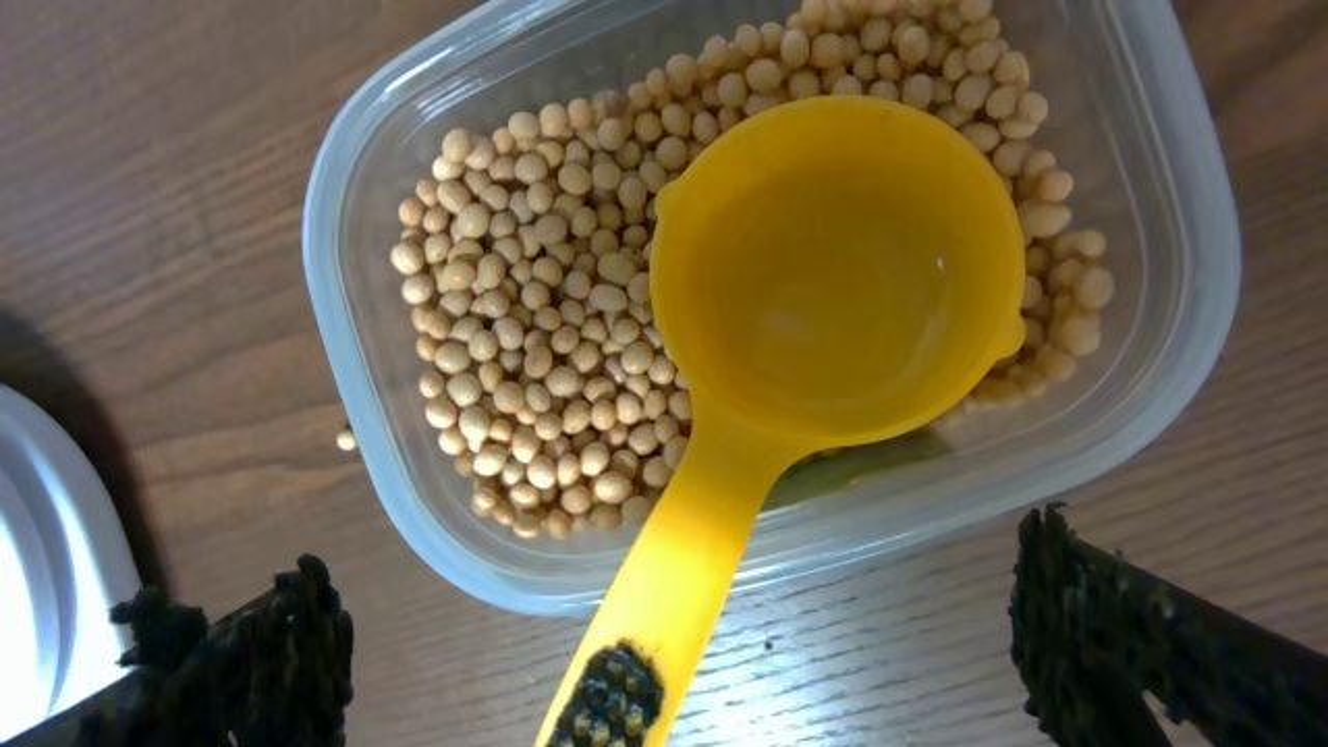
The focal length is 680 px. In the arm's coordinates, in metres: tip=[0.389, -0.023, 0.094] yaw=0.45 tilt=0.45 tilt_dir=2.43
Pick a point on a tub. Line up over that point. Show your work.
Tub: pixel (355, 189)
Where the gripper would land: (684, 564)
Gap right in the image ~ -0.070 m
Gap up in the image ~ 0.072 m
Image right, in the arm's axes = (cos(yaw), sin(yaw)) = (cos(0.45), sin(0.45)) = (0.900, 0.435)
Image up, in the arm's axes = (-sin(yaw), cos(yaw)) = (-0.435, 0.900)
Move = gap right * image right + gap up * image up = -0.070 * (0.900, 0.435) + 0.072 * (-0.435, 0.900) = (-0.094, 0.034) m
New position = tip + move = (0.389, -0.023) + (-0.094, 0.034) = (0.295, 0.011) m
Length of the move = sqrt((-0.094)**2 + 0.034**2) = 0.100 m
Lined up to begin with (within 0.02 m)? 0.100 >= 0.02, so no
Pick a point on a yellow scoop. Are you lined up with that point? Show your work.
Yellow scoop: pixel (831, 272)
Where the gripper would land: (684, 564)
Gap right in the image ~ 0.026 m
Gap up in the image ~ 0.054 m
Image right, in the arm's axes = (cos(yaw), sin(yaw)) = (cos(0.45), sin(0.45)) = (0.900, 0.435)
Image up, in the arm's axes = (-sin(yaw), cos(yaw)) = (-0.435, 0.900)
Move = gap right * image right + gap up * image up = 0.026 * (0.900, 0.435) + 0.054 * (-0.435, 0.900) = (0.000, 0.060) m
New position = tip + move = (0.389, -0.023) + (0.000, 0.060) = (0.389, 0.037) m
Length of the move = sqrt(0.000**2 + 0.060**2) = 0.060 m
Lined up (within 0.02 m)? 0.060 >= 0.02, so no
